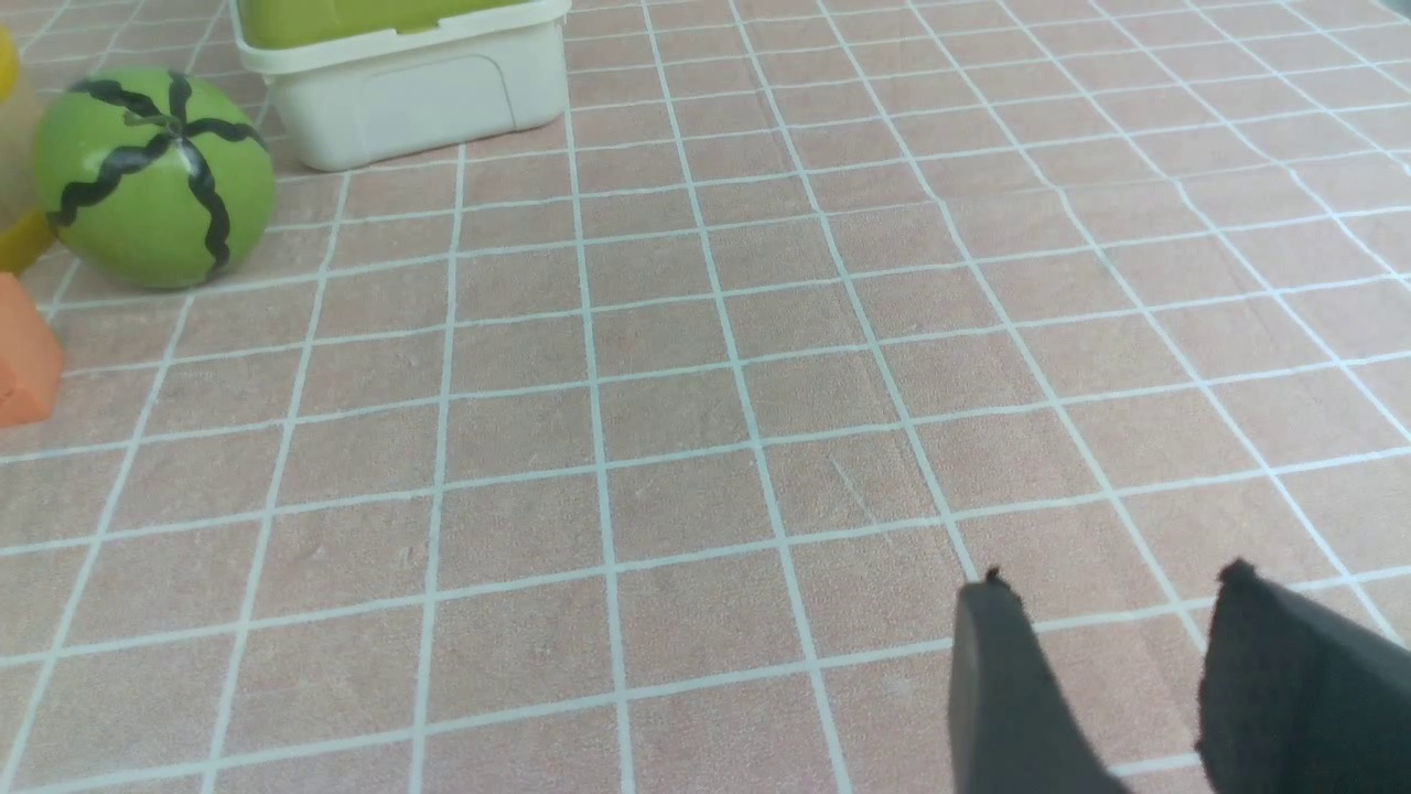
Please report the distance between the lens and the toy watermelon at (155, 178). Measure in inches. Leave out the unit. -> 13.1
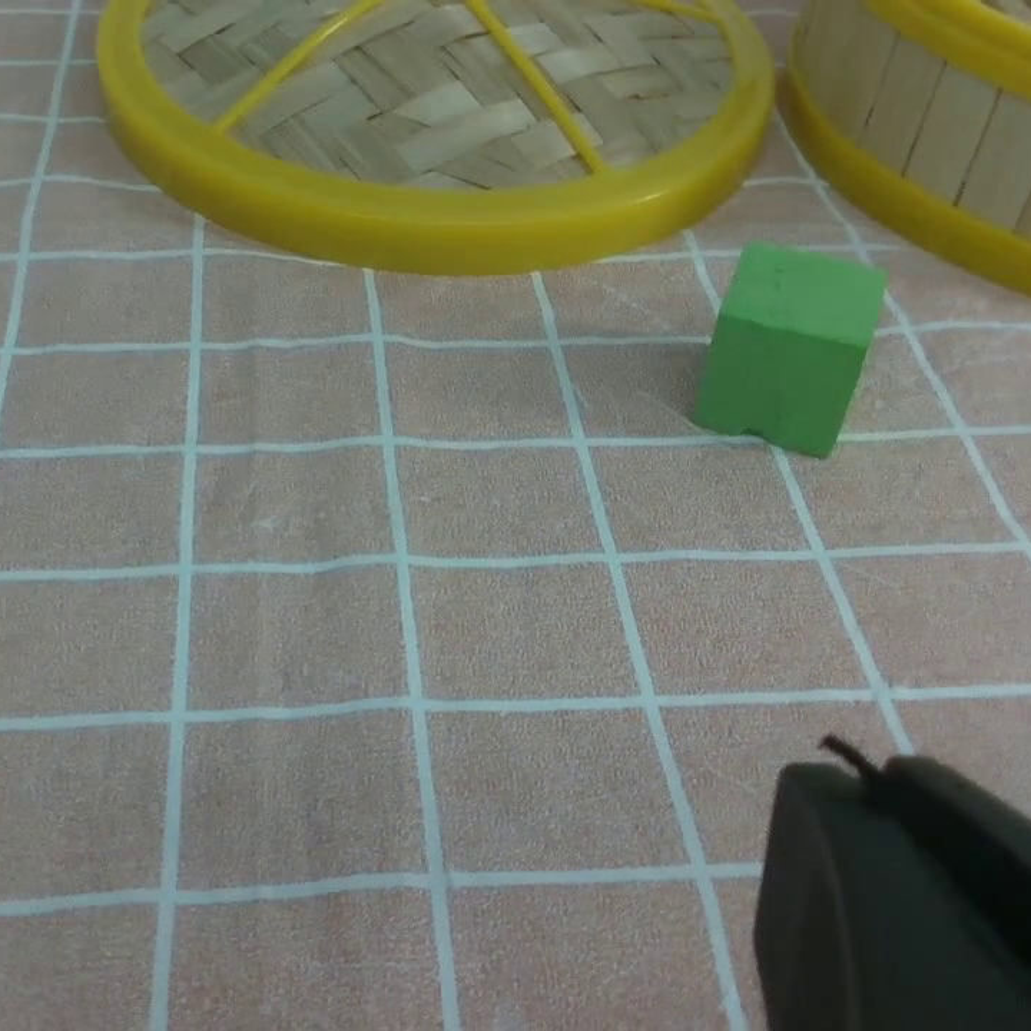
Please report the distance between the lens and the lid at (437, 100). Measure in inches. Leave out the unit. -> 14.8
